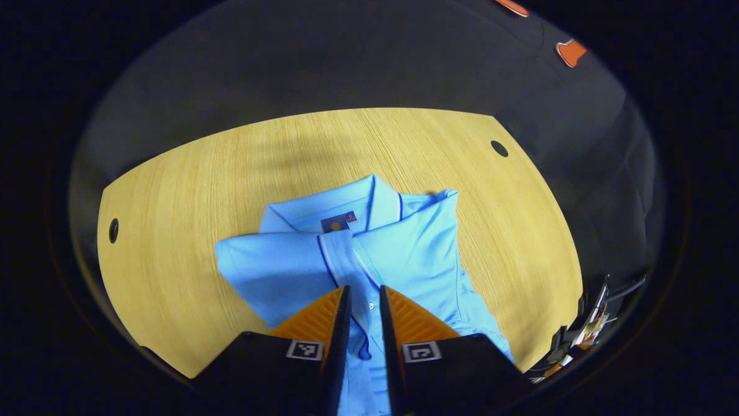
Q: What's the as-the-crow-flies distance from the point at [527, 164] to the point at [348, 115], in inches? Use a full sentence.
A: From the point at [527, 164] to the point at [348, 115] it is 18.9 in.
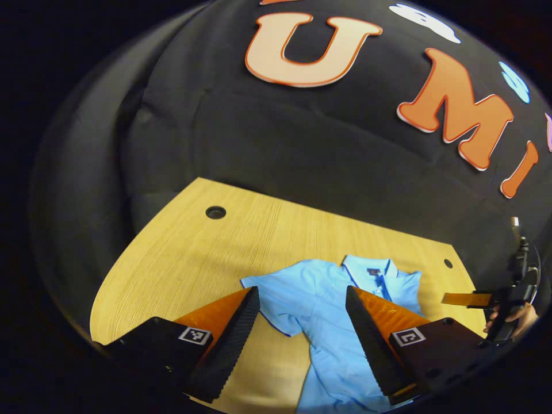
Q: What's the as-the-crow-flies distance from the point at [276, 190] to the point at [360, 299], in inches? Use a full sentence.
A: From the point at [276, 190] to the point at [360, 299] it is 20.0 in.
